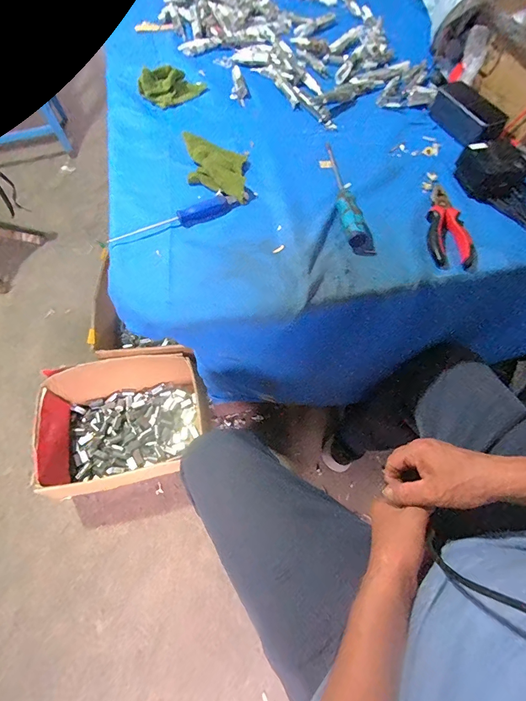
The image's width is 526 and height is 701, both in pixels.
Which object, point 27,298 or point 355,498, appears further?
point 27,298

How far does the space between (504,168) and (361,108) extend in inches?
11.09

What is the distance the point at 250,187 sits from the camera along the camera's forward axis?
21.33 inches

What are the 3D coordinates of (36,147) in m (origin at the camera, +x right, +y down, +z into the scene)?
(-0.928, -0.828, 1.414)

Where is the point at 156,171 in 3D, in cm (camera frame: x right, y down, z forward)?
(-17.1, -28.8, 55.6)

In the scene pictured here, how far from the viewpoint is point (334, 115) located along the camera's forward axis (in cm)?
62.2

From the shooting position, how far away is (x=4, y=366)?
1.09 m

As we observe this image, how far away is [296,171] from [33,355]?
3.308 ft

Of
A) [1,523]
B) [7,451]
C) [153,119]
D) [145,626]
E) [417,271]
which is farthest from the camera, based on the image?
[7,451]

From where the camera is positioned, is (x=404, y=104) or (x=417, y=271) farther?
(x=404, y=104)

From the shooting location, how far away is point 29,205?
1.36 meters

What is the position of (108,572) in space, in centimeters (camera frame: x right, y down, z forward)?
(-37.1, 53.6, 83.3)

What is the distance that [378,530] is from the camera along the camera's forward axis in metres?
0.37

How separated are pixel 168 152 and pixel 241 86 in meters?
0.23

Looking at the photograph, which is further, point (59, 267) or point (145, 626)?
point (59, 267)

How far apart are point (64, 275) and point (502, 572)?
1.38 metres

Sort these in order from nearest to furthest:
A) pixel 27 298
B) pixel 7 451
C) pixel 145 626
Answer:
pixel 145 626 → pixel 7 451 → pixel 27 298

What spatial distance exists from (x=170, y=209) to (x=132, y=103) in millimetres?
301

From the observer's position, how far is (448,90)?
1.963 ft

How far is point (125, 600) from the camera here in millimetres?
805

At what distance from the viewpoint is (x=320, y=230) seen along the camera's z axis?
1.624 ft

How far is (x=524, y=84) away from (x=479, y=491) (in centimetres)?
63.2

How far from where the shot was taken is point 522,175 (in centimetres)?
52.2
